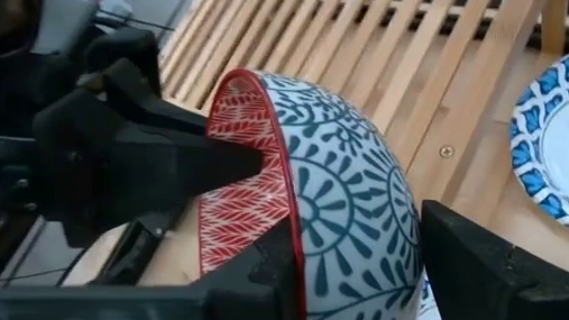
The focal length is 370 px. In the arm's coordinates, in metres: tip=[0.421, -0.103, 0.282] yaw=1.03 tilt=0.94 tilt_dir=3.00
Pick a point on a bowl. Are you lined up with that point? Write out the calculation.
Bowl: pixel (333, 212)
Spot straight below the gripper: (373, 214)
Offset right in the picture ≈ 0.002 m
Offset up in the picture ≈ -0.008 m
Picture right, in the arm's axes = (cos(yaw), sin(yaw)) = (cos(1.03), sin(1.03)) = (0.515, 0.857)
Picture up, in the arm's axes = (-sin(yaw), cos(yaw)) = (-0.857, 0.515)
Move = offset right · picture right + offset up · picture up = 0.002 · (0.515, 0.857) + (-0.008) · (-0.857, 0.515) = (0.008, -0.002) m
Target = tip + move = (0.421, -0.103) + (0.008, -0.002) = (0.429, -0.105) m
Length of the move = √(0.008² + (-0.002)²) = 0.008 m
Lined up (within 0.02 m)? 0.008 < 0.02, so yes
